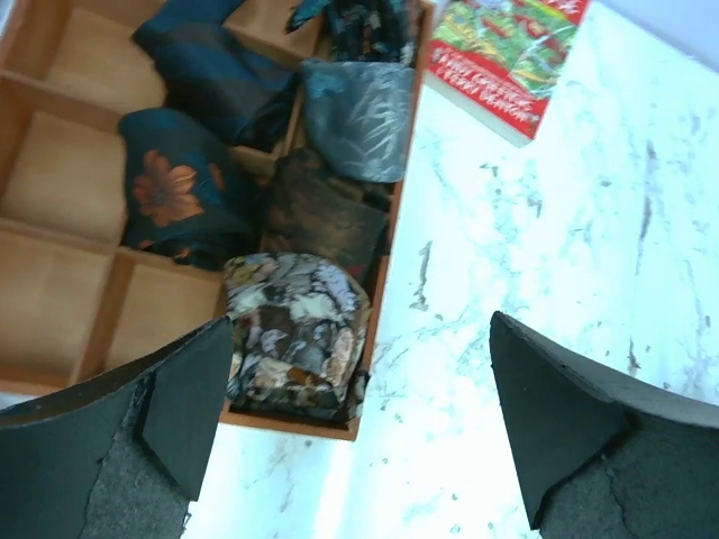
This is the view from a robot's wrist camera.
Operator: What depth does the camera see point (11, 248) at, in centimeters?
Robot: 27.7
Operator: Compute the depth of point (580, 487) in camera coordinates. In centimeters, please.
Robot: 8.6
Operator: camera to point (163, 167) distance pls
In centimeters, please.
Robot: 22.6
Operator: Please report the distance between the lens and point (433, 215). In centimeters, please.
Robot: 38.7
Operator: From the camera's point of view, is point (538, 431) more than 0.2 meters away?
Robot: no
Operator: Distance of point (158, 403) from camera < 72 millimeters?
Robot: no
